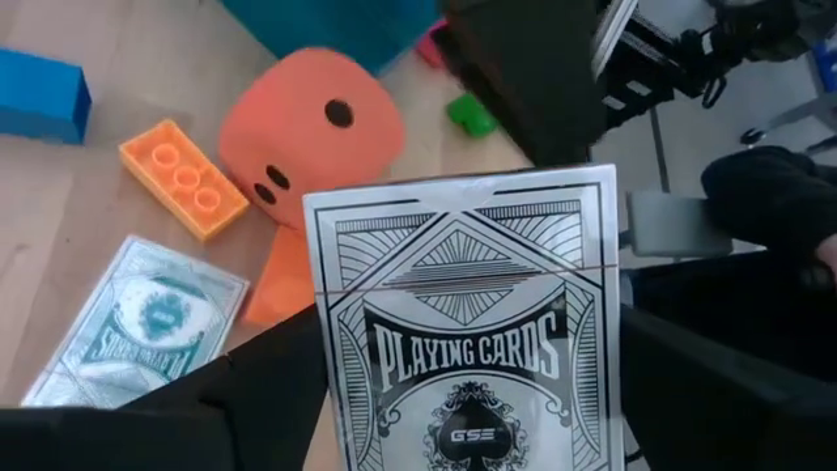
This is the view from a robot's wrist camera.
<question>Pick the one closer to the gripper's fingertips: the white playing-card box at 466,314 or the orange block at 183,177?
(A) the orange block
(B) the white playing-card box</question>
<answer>B</answer>
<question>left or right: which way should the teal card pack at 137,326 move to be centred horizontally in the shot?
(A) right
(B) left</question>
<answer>A</answer>
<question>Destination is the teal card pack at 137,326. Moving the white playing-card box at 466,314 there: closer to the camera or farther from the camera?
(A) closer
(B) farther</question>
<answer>B</answer>
